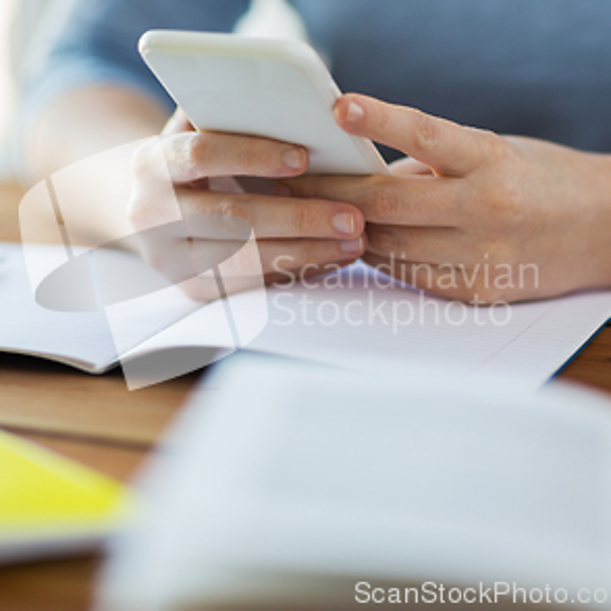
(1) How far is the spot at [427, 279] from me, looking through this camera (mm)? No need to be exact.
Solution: 514 mm
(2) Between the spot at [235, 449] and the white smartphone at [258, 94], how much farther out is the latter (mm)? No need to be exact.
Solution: 109 mm
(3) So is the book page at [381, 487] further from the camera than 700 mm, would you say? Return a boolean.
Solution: false
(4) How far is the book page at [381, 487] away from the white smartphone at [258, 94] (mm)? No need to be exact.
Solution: 176 mm
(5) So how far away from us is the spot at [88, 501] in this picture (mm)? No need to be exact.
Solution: 340 mm
